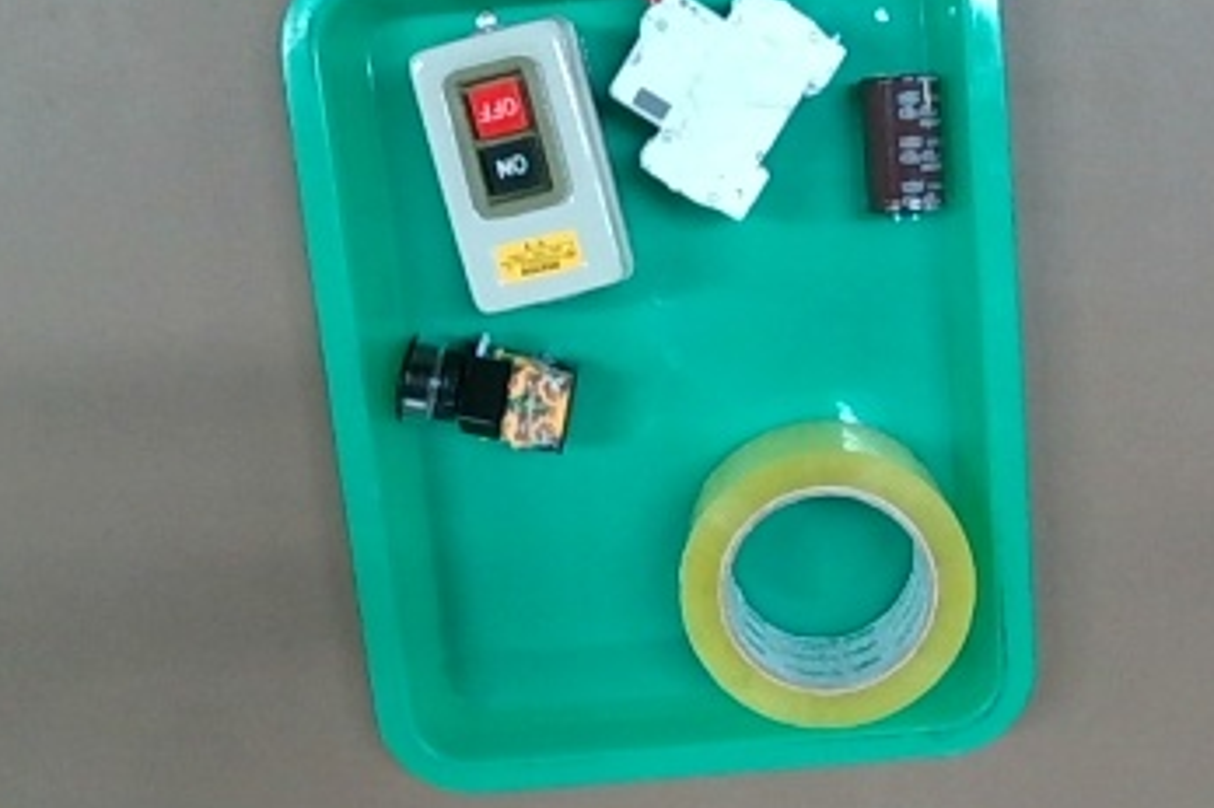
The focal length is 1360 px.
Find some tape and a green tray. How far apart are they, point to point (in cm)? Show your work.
Tape: at (855, 676), depth ≈ 52.5 cm
Green tray: at (516, 571), depth ≈ 56.0 cm
Offset in the image plane ≈ 14.0 cm
Depth offset = 56.0 - 52.5 = 3.5 cm
Total distance = sqrt(offset in the image plane^2 + depth offset^2) = sqrt(14.0^2 + 3.5^2) = 14.4 cm
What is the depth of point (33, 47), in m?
0.521
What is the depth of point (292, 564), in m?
0.559
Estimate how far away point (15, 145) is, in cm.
52.8
